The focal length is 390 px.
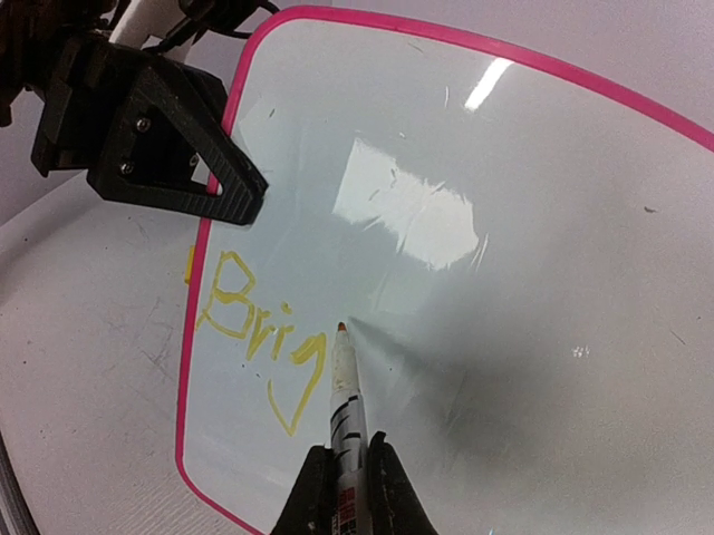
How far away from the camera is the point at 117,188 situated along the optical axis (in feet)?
0.491

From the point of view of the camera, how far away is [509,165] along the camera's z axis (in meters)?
0.113

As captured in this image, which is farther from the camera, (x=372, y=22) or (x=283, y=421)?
(x=283, y=421)

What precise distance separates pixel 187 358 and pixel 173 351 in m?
0.144

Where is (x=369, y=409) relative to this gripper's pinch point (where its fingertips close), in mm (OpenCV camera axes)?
(6, 5, 54)

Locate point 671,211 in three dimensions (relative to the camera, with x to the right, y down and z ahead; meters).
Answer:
(0.104, -0.019, 0.093)

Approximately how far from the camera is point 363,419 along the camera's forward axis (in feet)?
0.320

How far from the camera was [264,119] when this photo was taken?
14.1cm

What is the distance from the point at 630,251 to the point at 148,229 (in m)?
0.441

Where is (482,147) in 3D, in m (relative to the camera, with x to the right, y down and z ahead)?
(0.043, -0.039, 0.114)

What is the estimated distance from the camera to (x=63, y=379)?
279 mm

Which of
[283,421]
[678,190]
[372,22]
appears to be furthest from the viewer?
[283,421]

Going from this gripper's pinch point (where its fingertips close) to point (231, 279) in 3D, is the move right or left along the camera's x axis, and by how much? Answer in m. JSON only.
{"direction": "left", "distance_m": 0.053}

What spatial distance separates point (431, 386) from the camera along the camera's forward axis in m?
0.136

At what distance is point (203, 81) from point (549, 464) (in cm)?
22.3

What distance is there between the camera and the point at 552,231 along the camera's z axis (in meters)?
0.111

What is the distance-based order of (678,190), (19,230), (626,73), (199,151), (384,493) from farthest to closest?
1. (19,230)
2. (626,73)
3. (199,151)
4. (678,190)
5. (384,493)

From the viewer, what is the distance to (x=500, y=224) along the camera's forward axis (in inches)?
4.62

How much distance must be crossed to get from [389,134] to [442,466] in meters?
0.129

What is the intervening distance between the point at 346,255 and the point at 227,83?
619mm

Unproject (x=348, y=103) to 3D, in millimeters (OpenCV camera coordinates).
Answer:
(0, -59, 128)

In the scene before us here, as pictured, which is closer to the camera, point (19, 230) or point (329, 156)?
point (329, 156)

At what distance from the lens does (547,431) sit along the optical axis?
0.121 meters

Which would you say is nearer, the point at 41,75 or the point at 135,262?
the point at 41,75

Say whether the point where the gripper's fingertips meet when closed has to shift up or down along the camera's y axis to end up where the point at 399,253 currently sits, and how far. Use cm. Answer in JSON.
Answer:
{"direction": "up", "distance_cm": 5.6}

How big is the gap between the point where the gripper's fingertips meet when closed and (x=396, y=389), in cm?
5.0

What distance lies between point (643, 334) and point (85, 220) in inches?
21.33
